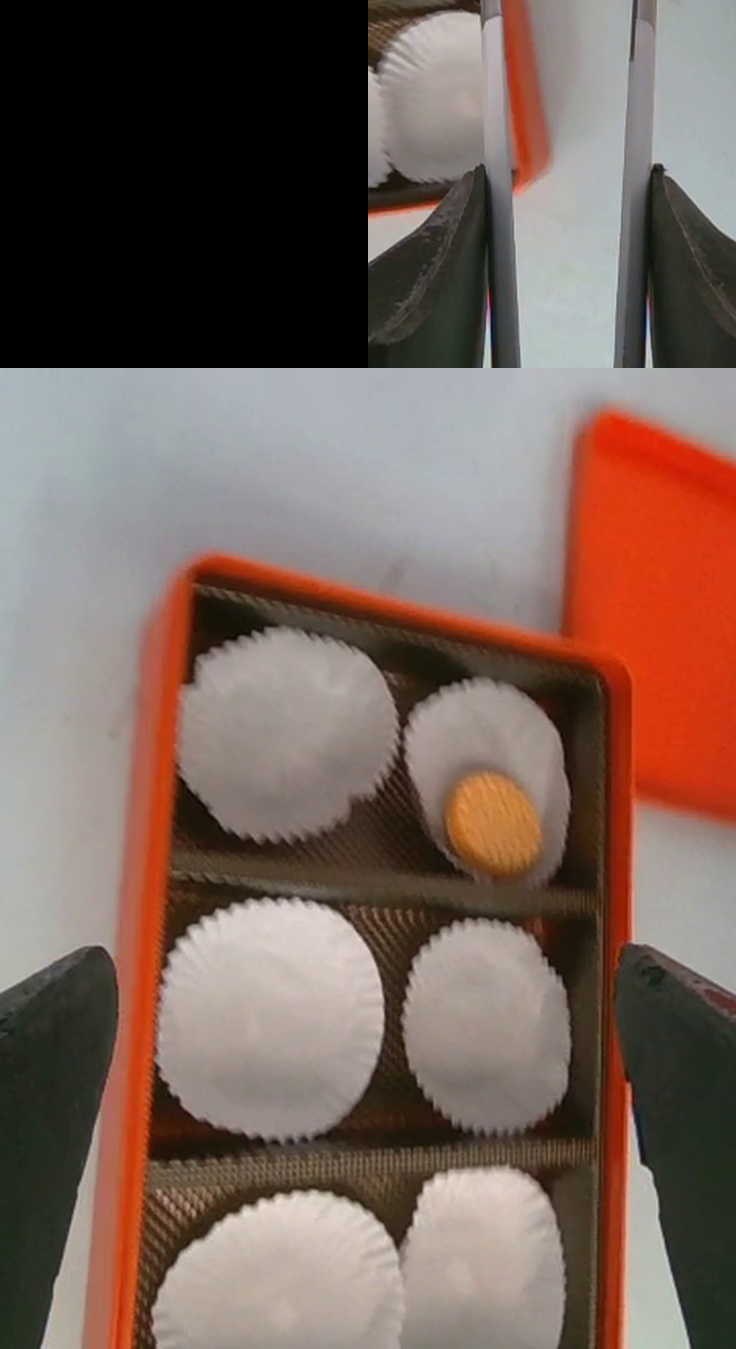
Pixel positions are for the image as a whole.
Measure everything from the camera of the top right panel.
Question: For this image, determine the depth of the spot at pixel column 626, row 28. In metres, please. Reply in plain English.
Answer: In camera coordinates, the spot at pixel column 626, row 28 has a depth of 0.352 metres.

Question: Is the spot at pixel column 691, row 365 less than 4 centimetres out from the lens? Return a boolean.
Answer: False

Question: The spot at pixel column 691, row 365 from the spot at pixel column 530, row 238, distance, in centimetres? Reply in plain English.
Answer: A string stretched from the spot at pixel column 691, row 365 to the spot at pixel column 530, row 238 would measure 29.4 centimetres.

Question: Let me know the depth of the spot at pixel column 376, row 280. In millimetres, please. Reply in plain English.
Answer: The camera sees the spot at pixel column 376, row 280 at a depth of 90 millimetres.

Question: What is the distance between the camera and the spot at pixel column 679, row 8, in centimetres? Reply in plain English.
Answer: The spot at pixel column 679, row 8 sits 34.4 centimetres from the camera.

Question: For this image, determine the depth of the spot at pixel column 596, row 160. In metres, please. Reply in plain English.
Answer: The camera sees the spot at pixel column 596, row 160 at a depth of 0.367 metres.

